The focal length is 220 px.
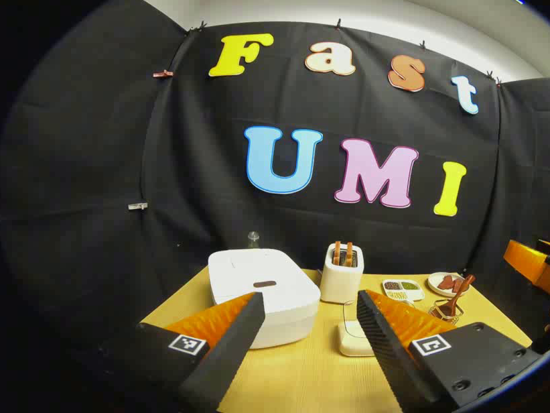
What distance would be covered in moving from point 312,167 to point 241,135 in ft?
1.131

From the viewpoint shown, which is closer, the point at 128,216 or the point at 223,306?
the point at 223,306

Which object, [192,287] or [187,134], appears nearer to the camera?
[192,287]

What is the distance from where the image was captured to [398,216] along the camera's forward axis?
0.810 m

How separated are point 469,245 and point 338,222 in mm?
742

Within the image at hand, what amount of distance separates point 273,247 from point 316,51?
104.5 centimetres

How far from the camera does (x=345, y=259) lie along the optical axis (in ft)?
2.063

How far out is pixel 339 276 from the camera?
1.942 ft

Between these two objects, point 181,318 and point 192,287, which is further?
point 192,287

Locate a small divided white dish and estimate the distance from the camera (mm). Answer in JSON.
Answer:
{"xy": [403, 289], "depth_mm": 637}

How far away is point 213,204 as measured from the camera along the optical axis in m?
0.898

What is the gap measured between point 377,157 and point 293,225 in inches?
19.11

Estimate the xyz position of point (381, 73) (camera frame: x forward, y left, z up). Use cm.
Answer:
(70.5, -45.7, 69.2)

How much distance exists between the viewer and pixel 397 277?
756mm

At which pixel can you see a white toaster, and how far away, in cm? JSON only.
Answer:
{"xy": [341, 273], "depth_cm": 58.7}

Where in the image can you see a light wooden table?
(307,381)

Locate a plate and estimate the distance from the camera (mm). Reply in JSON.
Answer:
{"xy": [445, 282], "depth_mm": 616}

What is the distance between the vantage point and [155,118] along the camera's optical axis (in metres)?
0.834

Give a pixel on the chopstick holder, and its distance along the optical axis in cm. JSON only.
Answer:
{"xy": [445, 312], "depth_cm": 36.4}

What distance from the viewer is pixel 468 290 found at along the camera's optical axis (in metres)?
0.547

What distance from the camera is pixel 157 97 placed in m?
0.815

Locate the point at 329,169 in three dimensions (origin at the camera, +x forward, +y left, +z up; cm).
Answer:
(84.2, -21.9, 17.3)
